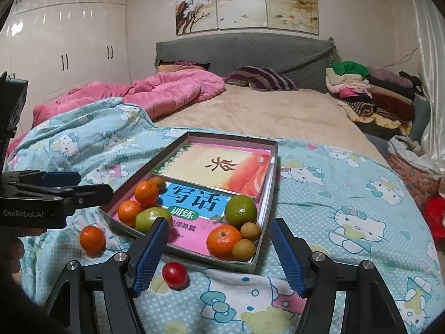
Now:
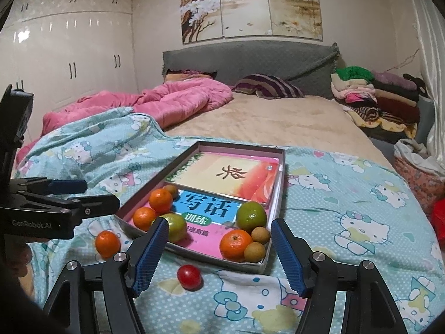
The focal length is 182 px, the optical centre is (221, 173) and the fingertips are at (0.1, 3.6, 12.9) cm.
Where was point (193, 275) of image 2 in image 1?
[179, 273]
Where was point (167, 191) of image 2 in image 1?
[153, 183]
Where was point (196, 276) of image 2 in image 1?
[182, 275]
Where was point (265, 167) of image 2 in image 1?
[256, 159]
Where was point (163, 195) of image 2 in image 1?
[149, 188]
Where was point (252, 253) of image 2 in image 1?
[241, 251]
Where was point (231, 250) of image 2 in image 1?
[218, 247]
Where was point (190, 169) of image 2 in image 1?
[179, 160]
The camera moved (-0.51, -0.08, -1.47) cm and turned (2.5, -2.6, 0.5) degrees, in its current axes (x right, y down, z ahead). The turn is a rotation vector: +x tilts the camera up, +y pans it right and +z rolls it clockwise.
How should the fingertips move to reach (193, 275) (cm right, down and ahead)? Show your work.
In image 1: (179, 273)
Lens distortion: too large to triangulate
Estimated depth ≈ 17.5 cm
Right of the camera ≈ -3.1 cm
Down from the camera ≈ 11.2 cm
Offset = (right, down, depth) - fingertips = (-3.1, 11.2, 17.5) - (0.1, 3.6, 12.9) = (-3.2, 7.6, 4.6) cm
Would closing now pinch that exact spot? no
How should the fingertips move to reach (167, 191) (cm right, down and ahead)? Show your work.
In image 1: (153, 183)
Lens distortion: small
With the camera's turn undone = (153, 183) rotated by (-2.5, 2.6, -0.5) degrees = (162, 191)
Parallax in x = 162 - 167 = -5 px, too small to triangulate
Estimated depth ≈ 28.6 cm
Right of the camera ≈ -8.9 cm
Down from the camera ≈ 3.0 cm
Offset = (right, down, depth) - fingertips = (-8.9, 3.0, 28.6) - (0.1, 3.6, 12.9) = (-9.0, -0.6, 15.7) cm
Would closing now pinch that exact spot? no
